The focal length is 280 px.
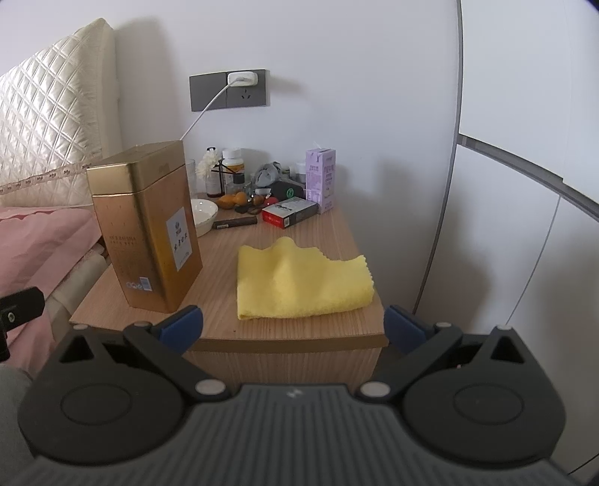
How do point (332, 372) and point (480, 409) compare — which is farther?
point (332, 372)

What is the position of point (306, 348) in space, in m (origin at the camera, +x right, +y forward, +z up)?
(0.007, 0.282, -0.108)

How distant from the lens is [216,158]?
0.511 meters

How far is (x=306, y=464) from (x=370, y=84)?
0.665 meters

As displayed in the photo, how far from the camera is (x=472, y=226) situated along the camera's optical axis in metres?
0.571

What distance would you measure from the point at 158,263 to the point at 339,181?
0.503 m

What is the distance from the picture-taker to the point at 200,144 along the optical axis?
609 millimetres

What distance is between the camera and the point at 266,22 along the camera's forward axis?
1.546 ft

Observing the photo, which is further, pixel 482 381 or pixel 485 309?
pixel 485 309

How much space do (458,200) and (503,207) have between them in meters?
0.175

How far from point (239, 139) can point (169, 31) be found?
343 mm

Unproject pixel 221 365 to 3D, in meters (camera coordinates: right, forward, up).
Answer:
(-0.089, 0.290, -0.134)

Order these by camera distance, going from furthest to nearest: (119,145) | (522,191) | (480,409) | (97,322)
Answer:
(119,145) > (522,191) > (97,322) > (480,409)

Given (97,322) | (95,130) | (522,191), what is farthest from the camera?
(95,130)

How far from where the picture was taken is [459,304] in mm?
629

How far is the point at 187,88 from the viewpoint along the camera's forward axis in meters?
0.540

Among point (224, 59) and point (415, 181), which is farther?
point (415, 181)

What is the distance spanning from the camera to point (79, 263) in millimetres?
428

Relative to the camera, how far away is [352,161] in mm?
644

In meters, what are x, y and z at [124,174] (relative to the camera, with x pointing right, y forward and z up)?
(-0.157, 0.210, 0.065)

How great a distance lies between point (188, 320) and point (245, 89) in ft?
1.928

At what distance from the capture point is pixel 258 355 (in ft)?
0.930

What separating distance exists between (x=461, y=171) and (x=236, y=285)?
1.924ft
